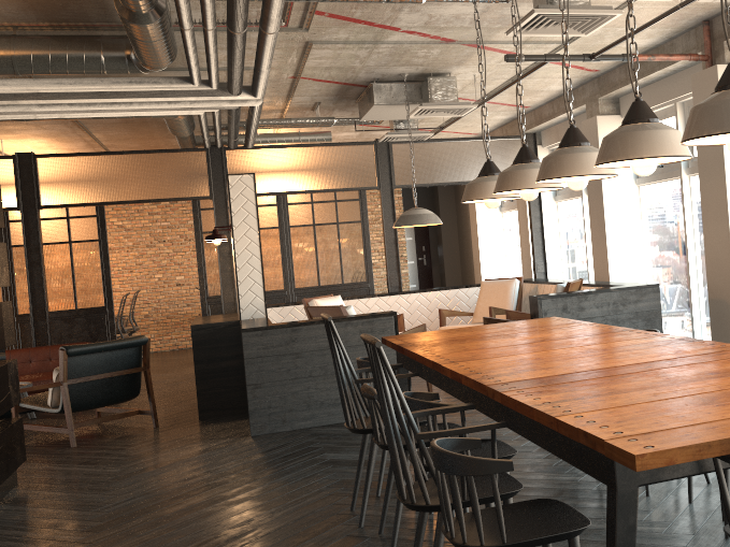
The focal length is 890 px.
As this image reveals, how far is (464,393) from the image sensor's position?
12.5 feet

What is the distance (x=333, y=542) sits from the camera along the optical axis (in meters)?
4.28

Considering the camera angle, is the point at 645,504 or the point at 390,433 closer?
the point at 390,433

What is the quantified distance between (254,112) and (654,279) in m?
4.68

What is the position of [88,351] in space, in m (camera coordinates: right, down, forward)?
(-2.12, 0.62, 7.84)

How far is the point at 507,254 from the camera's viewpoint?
15449 mm

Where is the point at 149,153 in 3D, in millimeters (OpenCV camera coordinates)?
(-2402, -1398, 11183)

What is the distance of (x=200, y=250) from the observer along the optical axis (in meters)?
12.3

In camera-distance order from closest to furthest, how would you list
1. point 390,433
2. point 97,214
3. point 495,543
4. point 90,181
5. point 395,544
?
point 495,543, point 390,433, point 395,544, point 90,181, point 97,214

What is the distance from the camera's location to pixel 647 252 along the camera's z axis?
9.93 metres

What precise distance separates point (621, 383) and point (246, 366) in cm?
456

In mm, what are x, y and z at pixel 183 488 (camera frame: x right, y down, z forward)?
(-1041, 1288, 5795)

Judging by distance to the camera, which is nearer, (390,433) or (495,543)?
(495,543)

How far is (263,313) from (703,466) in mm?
6345

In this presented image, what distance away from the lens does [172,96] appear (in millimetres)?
7705

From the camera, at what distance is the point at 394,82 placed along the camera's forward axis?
958cm

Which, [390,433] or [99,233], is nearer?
[390,433]

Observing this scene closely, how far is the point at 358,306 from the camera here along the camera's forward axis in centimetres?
1079

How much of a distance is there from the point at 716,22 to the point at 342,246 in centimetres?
652

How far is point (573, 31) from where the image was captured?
595cm

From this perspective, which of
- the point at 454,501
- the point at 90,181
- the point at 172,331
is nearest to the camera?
the point at 454,501

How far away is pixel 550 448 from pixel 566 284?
18.2 ft

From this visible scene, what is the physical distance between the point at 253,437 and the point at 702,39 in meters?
5.02
